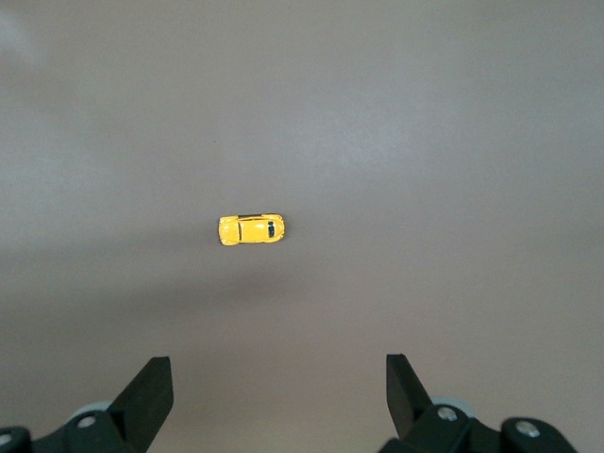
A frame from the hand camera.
Input: Calculate the end-effector-frame translation, excluding approach, that aligns the gripper with the yellow beetle car. I need it in centimetres.
Output: left: 6.1, up: 1.2
Input: How far does the arm still need to advance before the fingertips are even with the yellow beetle car, in centimetres? Leave out the unit.
Output: 40.5
